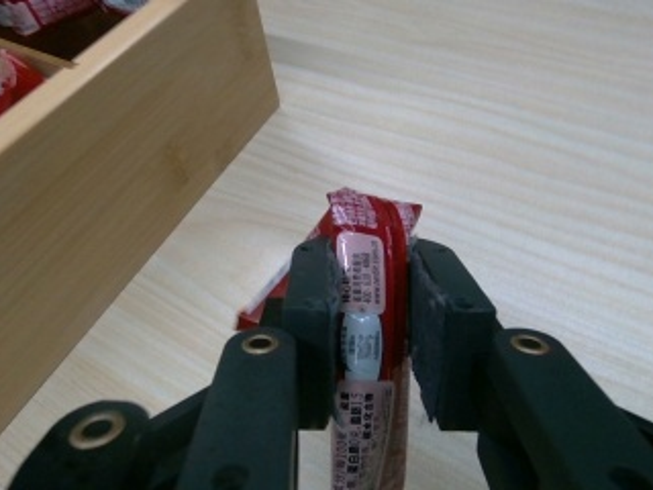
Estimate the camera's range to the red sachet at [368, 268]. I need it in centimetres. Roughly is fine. 8 cm
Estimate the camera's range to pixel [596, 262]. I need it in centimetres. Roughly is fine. 16 cm
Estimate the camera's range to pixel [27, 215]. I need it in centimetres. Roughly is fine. 13 cm
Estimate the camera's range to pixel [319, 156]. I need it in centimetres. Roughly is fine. 21 cm
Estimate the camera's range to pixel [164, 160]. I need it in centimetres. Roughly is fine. 17 cm
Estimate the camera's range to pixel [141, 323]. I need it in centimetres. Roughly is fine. 17 cm
